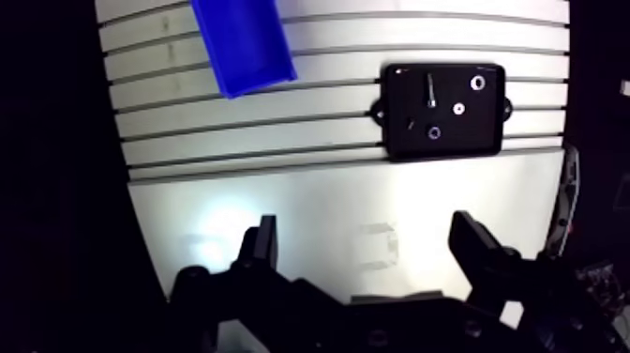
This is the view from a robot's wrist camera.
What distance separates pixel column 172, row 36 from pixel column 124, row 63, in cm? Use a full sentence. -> The direct distance between pixel column 172, row 36 and pixel column 124, row 63 works out to 9 centimetres.
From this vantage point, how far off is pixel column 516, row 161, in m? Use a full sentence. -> Relative to the camera, pixel column 516, row 161 sits at a depth of 0.55 metres.
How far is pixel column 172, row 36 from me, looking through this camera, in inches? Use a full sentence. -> Pixel column 172, row 36 sits 19 inches from the camera.
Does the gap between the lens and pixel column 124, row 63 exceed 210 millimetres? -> Yes.
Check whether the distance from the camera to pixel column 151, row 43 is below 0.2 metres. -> No.
